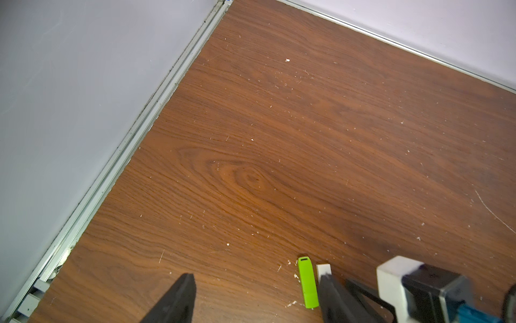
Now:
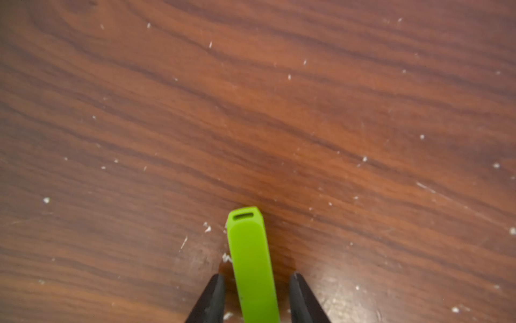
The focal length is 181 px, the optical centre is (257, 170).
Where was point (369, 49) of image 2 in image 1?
[343, 205]
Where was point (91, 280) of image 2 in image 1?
[240, 280]
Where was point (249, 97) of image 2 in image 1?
[304, 216]
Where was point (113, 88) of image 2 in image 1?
[259, 206]
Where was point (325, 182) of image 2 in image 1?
[330, 250]
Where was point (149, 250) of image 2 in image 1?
[265, 269]
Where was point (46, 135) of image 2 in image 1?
[233, 219]
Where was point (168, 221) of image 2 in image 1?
[273, 258]
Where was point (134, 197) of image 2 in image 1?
[262, 247]
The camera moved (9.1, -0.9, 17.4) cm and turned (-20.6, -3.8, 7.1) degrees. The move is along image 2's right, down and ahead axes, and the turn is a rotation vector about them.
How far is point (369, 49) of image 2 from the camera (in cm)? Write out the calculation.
Match in image 1: (343, 205)
Lens distortion: small, but non-square pixels can throw off triangulation
Estimated depth ≈ 8.7 cm
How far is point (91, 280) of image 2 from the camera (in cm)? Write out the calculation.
Match in image 1: (240, 280)
Lens distortion: small, but non-square pixels can throw off triangulation
Estimated depth ≈ 9.3 cm
